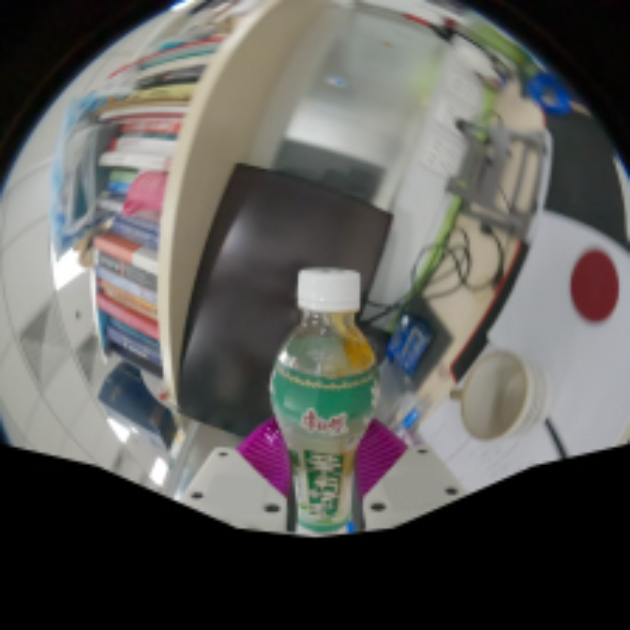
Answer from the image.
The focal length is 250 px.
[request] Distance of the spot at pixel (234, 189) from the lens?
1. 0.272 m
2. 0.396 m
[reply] 2. 0.396 m
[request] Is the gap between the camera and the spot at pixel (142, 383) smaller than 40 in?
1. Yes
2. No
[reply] 1. Yes
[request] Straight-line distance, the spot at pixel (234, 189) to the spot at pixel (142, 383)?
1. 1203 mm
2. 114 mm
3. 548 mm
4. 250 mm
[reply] 3. 548 mm
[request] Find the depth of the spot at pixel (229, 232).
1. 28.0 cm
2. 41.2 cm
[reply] 2. 41.2 cm
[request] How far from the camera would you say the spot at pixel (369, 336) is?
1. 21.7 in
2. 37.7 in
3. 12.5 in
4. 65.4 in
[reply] 1. 21.7 in
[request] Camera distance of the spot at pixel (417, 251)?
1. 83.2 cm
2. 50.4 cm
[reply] 2. 50.4 cm
